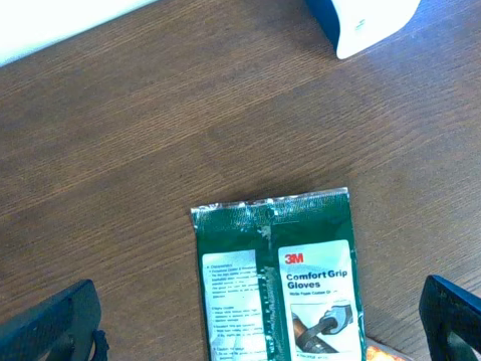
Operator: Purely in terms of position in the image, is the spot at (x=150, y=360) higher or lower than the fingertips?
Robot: lower
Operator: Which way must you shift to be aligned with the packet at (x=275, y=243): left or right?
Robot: right
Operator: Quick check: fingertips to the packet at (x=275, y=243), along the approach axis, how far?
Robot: 6.3in
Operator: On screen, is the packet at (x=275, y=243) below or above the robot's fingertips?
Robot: above
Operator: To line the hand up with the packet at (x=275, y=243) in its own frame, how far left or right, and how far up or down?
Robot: 0.5in right, 4.0in down
